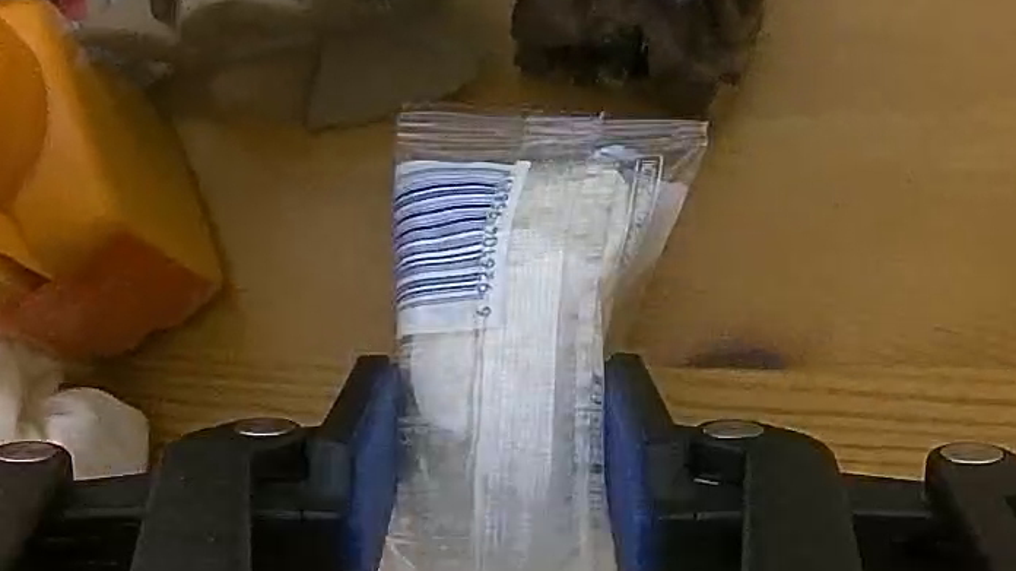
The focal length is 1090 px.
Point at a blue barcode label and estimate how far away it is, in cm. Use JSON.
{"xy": [447, 205], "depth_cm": 15.0}
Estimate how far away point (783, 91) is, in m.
0.208
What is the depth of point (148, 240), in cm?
17.8
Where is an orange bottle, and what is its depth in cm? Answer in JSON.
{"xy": [41, 192], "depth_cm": 15.8}
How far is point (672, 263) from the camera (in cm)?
19.9
